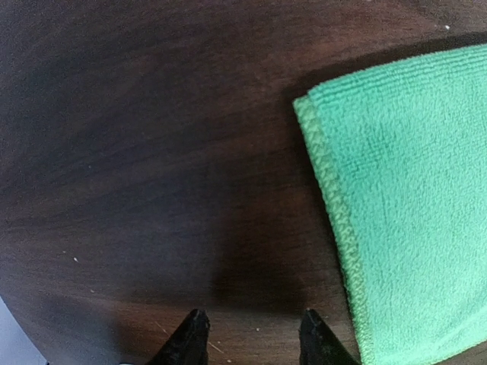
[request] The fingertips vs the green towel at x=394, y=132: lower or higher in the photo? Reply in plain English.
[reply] In the photo, the fingertips appear lower than the green towel at x=394, y=132.
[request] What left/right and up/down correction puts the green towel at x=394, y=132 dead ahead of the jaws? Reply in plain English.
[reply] Adjust 4.1 centimetres to the right and 7.5 centimetres up.
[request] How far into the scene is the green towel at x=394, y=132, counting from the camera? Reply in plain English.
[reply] The camera is 6.5 centimetres from the green towel at x=394, y=132.
